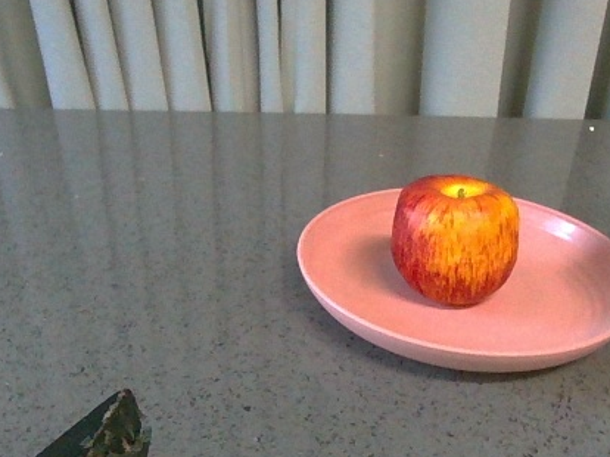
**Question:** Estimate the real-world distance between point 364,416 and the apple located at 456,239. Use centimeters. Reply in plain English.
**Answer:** Roughly 10.1 centimeters in a straight line.

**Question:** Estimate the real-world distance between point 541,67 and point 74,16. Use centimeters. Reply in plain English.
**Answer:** Roughly 55.1 centimeters in a straight line.

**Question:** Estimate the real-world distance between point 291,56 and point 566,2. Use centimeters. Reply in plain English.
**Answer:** Roughly 31.6 centimeters in a straight line.

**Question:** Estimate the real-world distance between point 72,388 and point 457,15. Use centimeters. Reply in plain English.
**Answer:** Roughly 58.5 centimeters in a straight line.

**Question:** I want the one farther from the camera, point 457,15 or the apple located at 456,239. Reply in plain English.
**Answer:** Point 457,15 lies farther out.

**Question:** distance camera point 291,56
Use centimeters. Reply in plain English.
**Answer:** It's about 70.1 centimeters away.

